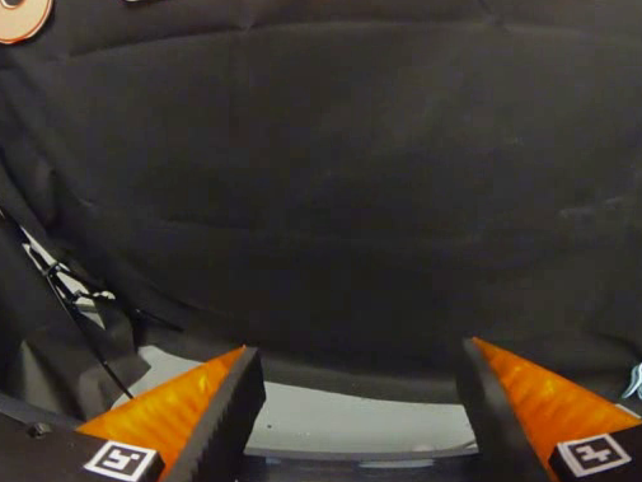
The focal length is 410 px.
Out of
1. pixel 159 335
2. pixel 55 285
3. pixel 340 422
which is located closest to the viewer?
pixel 55 285

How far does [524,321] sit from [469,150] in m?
0.490

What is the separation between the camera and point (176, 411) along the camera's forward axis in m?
0.110

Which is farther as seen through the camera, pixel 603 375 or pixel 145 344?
pixel 145 344

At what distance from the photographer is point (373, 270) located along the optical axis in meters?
0.761

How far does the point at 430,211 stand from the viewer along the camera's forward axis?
64.6 centimetres

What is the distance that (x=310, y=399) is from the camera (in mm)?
1139

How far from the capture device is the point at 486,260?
2.292ft

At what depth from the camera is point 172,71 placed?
535 mm

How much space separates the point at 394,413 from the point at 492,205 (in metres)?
0.799

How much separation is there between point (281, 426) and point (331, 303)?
549mm

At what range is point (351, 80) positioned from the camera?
0.514 m

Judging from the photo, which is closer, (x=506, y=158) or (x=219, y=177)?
(x=506, y=158)

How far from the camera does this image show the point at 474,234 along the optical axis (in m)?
0.663

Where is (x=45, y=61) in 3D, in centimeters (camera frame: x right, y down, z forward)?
(-51.4, -33.7, 54.0)

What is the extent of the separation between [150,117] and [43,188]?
48.6cm

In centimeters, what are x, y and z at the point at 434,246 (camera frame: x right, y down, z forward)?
(19.5, 1.3, 69.5)

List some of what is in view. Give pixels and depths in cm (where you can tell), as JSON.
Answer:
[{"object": "small pale clip", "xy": [638, 379], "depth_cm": 81.8}, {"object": "thin cable", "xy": [104, 365]}, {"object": "washer", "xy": [351, 420], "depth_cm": 107.8}]
